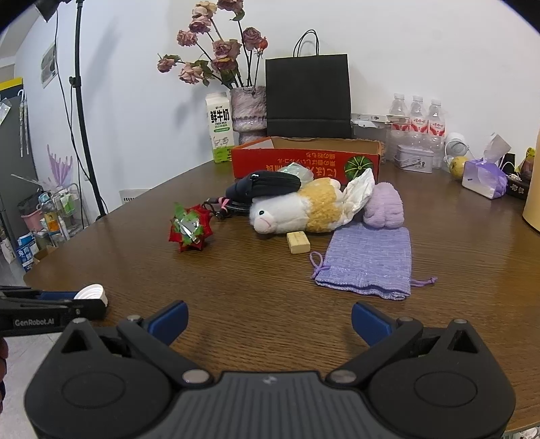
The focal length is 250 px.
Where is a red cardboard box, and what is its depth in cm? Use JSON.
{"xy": [338, 159], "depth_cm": 45.9}
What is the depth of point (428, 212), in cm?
36.3
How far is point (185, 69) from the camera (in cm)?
57.6
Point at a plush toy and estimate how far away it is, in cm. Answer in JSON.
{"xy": [319, 208], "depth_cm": 28.9}
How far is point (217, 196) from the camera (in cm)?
48.5
